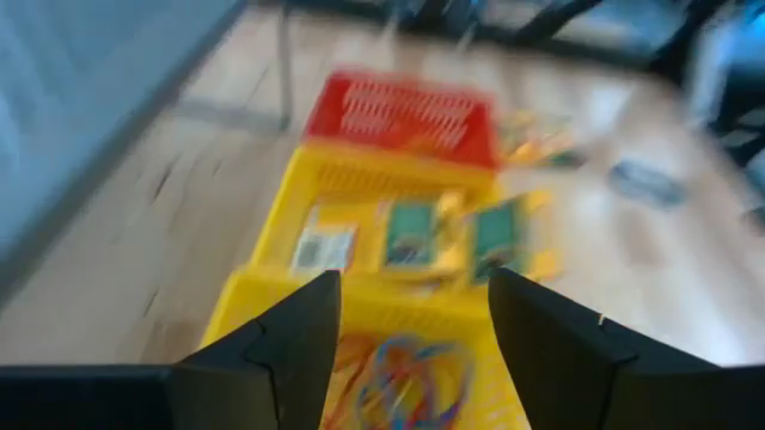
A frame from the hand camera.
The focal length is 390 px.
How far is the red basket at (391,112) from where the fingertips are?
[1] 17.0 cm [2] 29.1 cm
2
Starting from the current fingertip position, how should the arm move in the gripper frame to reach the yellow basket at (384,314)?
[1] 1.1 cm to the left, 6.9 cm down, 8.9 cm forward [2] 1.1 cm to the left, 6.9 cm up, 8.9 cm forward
1
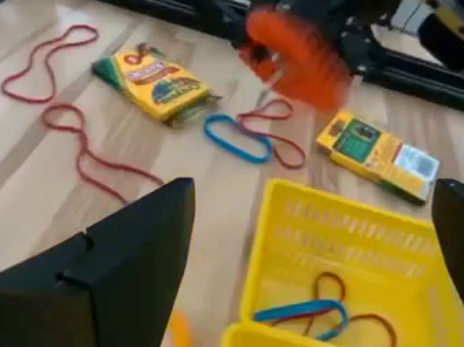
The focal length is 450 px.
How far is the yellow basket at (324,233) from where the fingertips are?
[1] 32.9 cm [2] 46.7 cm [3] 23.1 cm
3
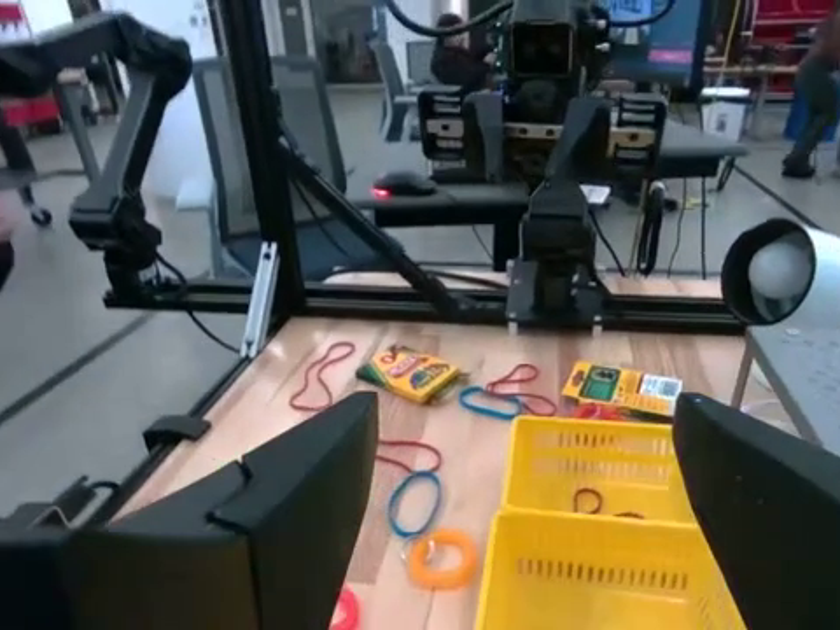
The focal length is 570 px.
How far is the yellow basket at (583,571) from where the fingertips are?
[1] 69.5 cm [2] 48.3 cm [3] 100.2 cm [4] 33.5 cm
4
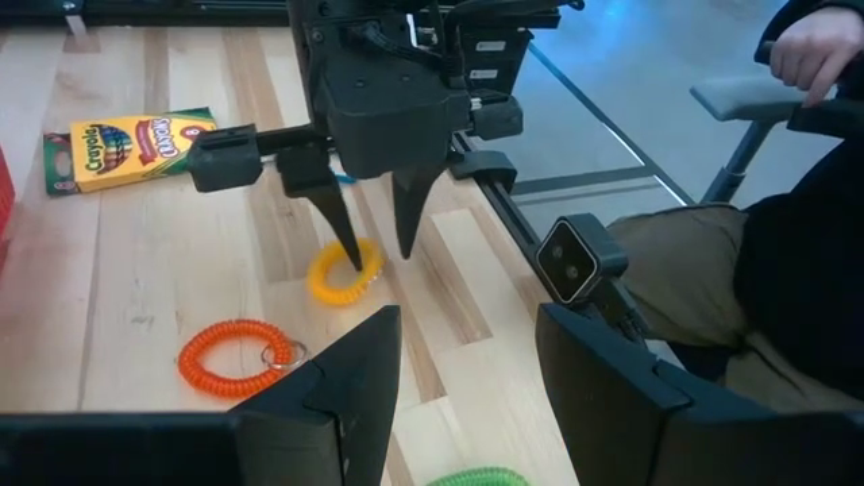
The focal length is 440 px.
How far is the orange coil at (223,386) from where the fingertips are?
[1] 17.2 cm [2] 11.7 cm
1
